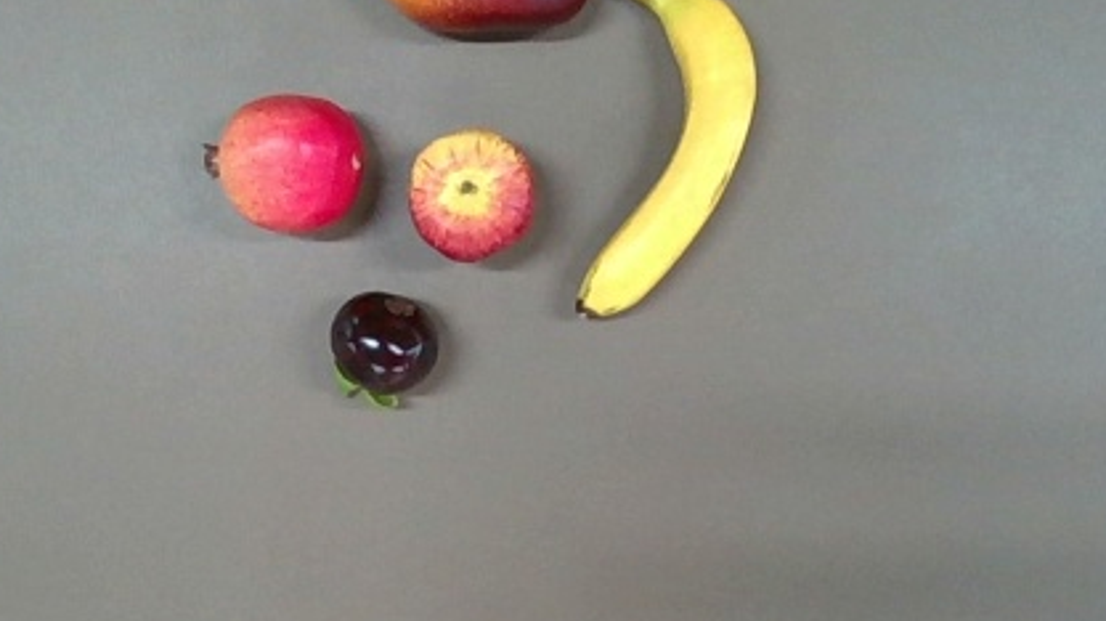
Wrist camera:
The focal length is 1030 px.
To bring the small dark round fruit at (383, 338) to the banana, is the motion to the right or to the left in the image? Right
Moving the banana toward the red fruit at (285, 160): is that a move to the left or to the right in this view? Left
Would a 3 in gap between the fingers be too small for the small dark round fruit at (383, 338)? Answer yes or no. No
